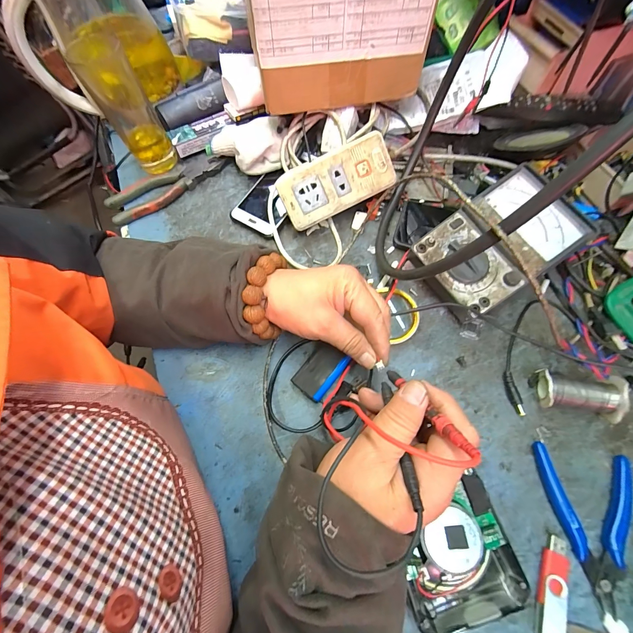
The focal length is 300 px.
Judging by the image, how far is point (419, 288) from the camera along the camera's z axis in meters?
0.376

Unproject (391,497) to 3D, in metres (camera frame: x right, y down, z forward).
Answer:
(0.046, 0.111, 0.182)

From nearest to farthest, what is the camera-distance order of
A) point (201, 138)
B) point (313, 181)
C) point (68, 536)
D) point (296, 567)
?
point (68, 536), point (296, 567), point (313, 181), point (201, 138)

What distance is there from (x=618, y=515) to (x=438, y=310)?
24.0cm

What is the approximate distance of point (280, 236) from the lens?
0.415 metres

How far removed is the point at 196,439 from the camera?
1.035 ft

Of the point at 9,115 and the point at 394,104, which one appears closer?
the point at 394,104

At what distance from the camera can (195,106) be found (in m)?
0.474

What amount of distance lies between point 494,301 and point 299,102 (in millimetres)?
339

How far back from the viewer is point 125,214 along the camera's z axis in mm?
425

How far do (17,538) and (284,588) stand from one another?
14.0cm

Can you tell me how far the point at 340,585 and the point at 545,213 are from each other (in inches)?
15.89

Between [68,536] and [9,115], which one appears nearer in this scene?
[68,536]

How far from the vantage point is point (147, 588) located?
15.0cm

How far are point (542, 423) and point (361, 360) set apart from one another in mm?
204

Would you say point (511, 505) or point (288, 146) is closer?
point (511, 505)

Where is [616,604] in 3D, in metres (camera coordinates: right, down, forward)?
(0.247, 0.237, 0.245)

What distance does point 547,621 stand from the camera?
0.236 metres

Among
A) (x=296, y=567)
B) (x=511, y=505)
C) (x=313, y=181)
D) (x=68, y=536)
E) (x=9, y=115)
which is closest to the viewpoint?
(x=68, y=536)

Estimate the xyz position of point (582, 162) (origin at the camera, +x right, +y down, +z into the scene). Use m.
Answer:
(0.162, -0.094, 0.181)

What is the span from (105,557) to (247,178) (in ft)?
1.498

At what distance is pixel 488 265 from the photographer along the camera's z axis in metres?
0.331

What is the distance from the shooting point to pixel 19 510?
0.130m
